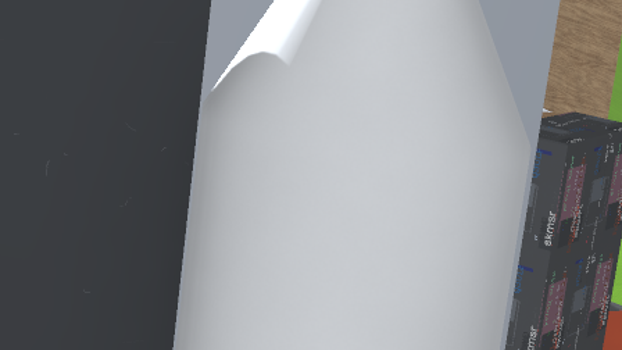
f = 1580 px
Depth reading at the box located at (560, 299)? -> 29.5 inches
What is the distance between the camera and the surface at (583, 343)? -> 31.1 inches
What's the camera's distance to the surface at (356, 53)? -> 15.2 inches
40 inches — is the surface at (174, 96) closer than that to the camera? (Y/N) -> Y
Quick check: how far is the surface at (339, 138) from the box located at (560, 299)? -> 15.5 inches
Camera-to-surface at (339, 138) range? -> 14.9 inches
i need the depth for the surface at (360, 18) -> 15.3 inches
